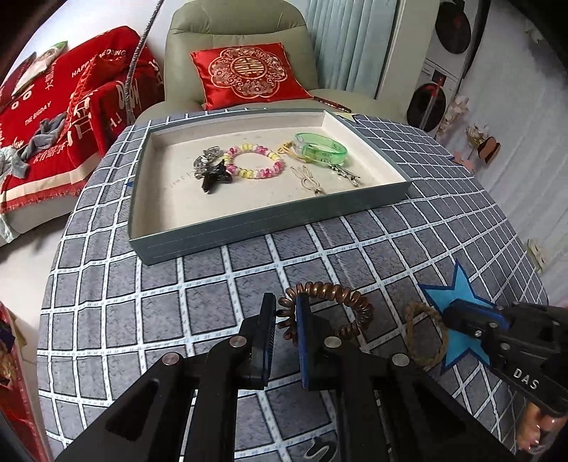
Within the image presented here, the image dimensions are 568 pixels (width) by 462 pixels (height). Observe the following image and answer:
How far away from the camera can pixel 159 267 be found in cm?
15.8

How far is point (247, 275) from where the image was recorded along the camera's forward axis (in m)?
0.165

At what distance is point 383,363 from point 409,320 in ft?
0.361

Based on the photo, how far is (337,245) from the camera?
0.192 meters

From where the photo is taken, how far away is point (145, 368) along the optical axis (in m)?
0.110

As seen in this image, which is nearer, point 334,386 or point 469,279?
point 334,386

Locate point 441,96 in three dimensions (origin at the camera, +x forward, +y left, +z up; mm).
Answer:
(1157, -1277, 1207)

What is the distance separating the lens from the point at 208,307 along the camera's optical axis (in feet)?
0.477

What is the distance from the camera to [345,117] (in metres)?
0.414

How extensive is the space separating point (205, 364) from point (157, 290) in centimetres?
11.0

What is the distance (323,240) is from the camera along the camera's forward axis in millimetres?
194

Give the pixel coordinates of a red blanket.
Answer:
[54,97]

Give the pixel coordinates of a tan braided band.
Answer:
(422,335)

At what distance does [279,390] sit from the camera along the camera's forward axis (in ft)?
0.384

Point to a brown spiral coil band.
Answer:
[350, 300]

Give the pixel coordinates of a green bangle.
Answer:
(321,148)

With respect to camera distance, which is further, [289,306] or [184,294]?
[184,294]

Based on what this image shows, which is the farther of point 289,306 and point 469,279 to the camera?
point 469,279

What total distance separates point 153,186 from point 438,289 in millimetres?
322

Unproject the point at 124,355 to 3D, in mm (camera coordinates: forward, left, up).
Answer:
(111, 118, -82)

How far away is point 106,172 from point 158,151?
8.7cm

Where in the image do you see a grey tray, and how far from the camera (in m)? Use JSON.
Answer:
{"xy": [249, 220], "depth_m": 0.164}

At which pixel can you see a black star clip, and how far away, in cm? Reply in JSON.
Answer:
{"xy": [214, 176], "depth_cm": 20.9}
